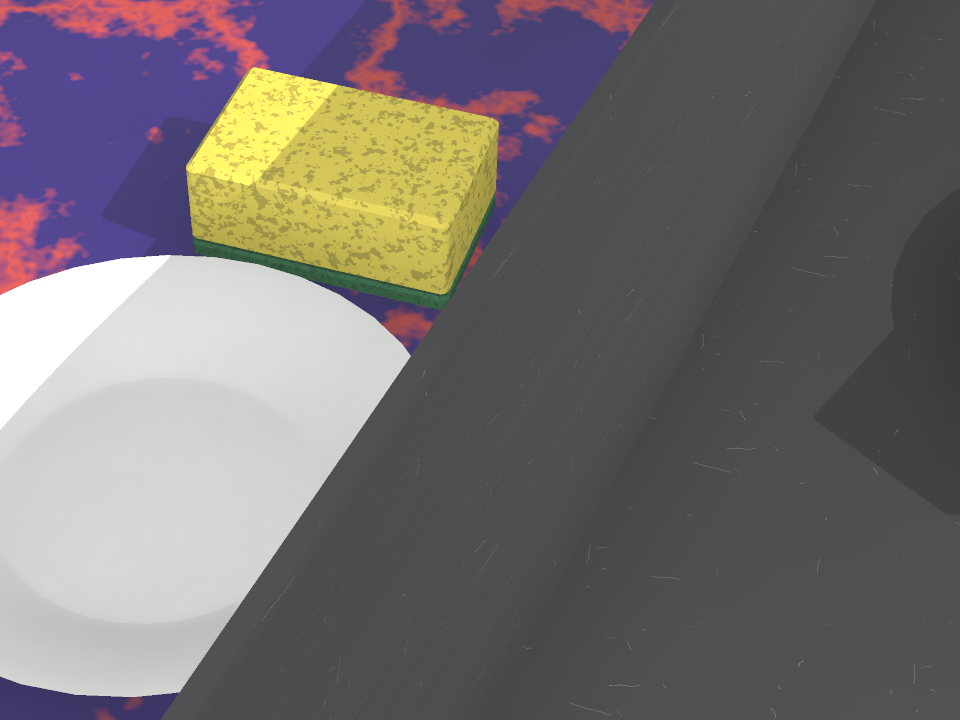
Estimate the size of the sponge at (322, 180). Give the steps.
Physical span ≈ 9.9 cm
Edges: (195, 151), (488, 219)
Span in pixels = √((488 − 195)² + (219 − 151)²) = 301 px
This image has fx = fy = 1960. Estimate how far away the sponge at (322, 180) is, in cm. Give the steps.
Depth = focal length × physical span ÷ span in pixels = 1960 × 9.9 ÷ 301 = 64.5 cm
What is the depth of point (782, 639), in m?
0.537
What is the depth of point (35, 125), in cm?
68.9
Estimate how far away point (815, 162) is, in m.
0.683
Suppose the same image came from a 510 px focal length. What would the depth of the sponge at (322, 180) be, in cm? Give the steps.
Depth = focal length × physical span ÷ span in pixels = 510 × 9.9 ÷ 301 = 16.8 cm
